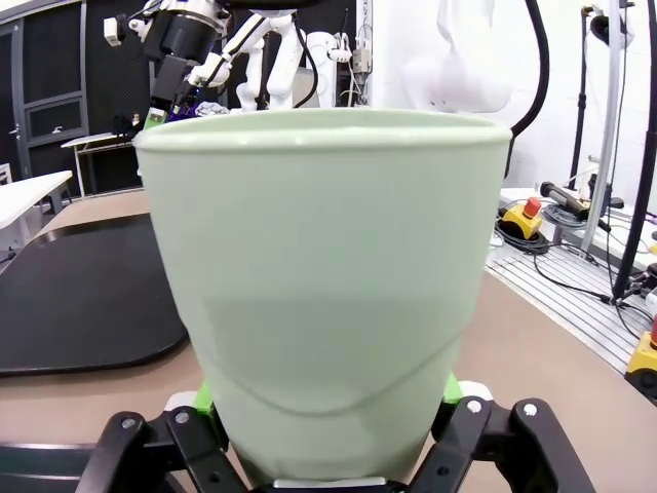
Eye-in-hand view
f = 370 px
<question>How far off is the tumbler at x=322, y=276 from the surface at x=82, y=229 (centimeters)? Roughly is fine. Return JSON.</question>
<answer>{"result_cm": 56}</answer>
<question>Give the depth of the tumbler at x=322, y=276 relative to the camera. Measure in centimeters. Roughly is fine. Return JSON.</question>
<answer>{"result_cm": 6}</answer>
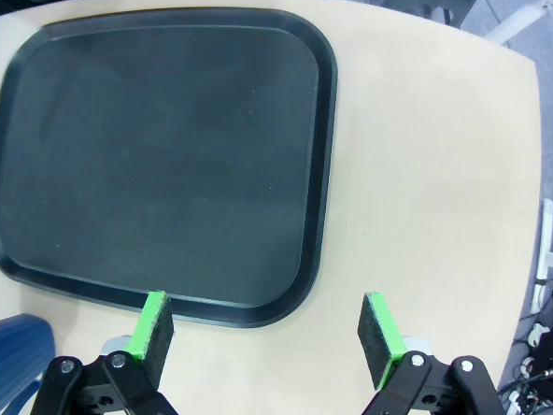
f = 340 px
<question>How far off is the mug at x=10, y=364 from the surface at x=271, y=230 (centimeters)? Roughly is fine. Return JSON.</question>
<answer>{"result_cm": 26}</answer>
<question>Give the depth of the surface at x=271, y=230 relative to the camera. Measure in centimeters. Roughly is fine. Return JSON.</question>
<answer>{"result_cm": 27}</answer>
